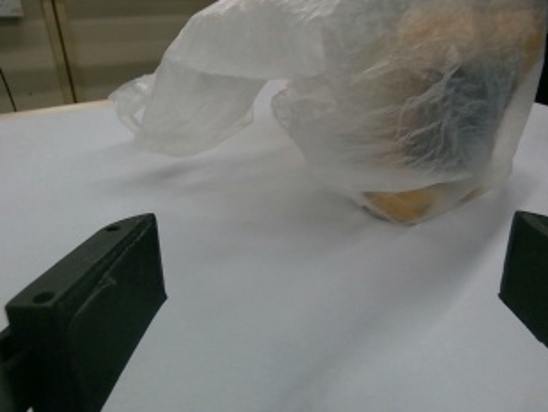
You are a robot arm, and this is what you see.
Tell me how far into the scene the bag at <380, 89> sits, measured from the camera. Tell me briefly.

Around 16.6 cm.

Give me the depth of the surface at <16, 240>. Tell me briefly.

It's roughly 23.8 cm from the lens.

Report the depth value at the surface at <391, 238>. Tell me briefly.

The depth is 26.6 cm.

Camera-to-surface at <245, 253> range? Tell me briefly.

Close to 24.5 cm.

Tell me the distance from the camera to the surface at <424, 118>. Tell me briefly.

Roughly 18.1 cm.

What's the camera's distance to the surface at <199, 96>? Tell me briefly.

Estimated at 24.6 cm.

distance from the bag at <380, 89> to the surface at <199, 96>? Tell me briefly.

They're about 12.4 cm apart.

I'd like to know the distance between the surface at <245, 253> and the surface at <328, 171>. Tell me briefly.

7.9 cm

